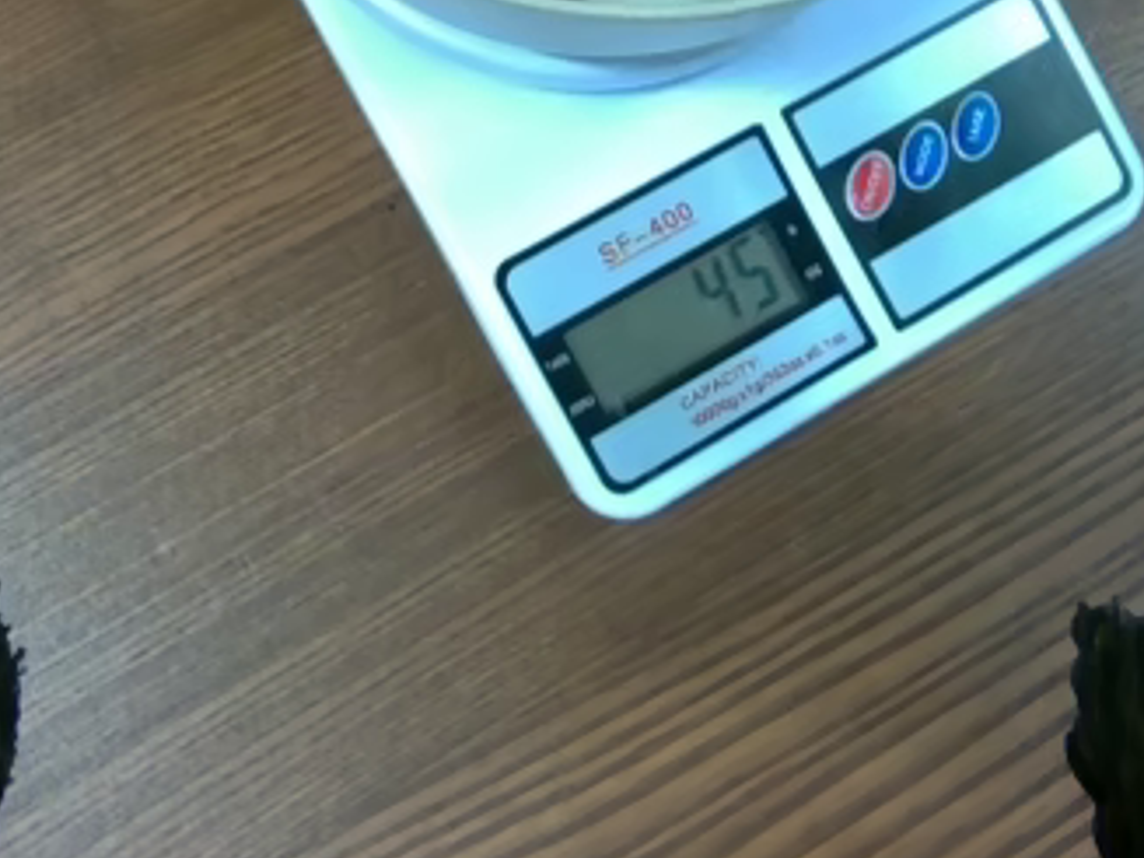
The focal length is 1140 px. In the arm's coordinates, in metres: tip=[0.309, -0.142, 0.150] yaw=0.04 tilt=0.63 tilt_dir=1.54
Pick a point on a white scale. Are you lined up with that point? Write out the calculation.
White scale: at (732, 222)
Where the gripper would land if lowered vertically: (525, 534)
Error right in the picture ≈ 0.043 m
Error up in the picture ≈ 0.068 m
Picture right, in the arm's axes = (cos(yaw), sin(yaw)) = (cos(0.04), sin(0.04)) = (0.999, 0.040)
Picture up, in the arm's axes = (-sin(yaw), cos(yaw)) = (-0.040, 0.999)
Move = error right × picture right + error up × picture up = 0.043 × (0.999, 0.040) + 0.068 × (-0.040, 0.999) = (0.040, 0.070) m
New position = tip + move = (0.309, -0.142) + (0.040, 0.070) = (0.349, -0.072) m
Distance to move = √(0.040² + 0.070²) = 0.081 m
Lined up (within 0.02 m)? 0.081 ≥ 0.02, so no
